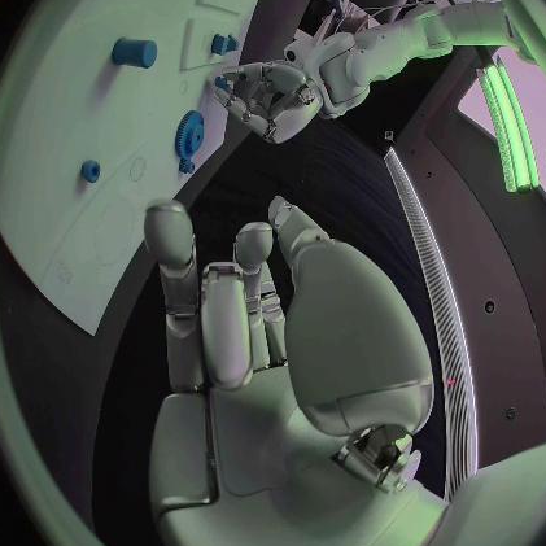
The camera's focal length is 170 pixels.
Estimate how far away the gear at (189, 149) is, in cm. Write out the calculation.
Physical size ≈ 7.8 cm
Opposite edges: (189, 110), (189, 173)
Size in the image = 173 - 110 = 63 px
Depth = focal length · physical size / size in the image = 170 · 7.8 / 63 = 21.0 cm
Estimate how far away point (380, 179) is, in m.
2.219
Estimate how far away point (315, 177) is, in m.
1.332
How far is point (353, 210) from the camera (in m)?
1.433
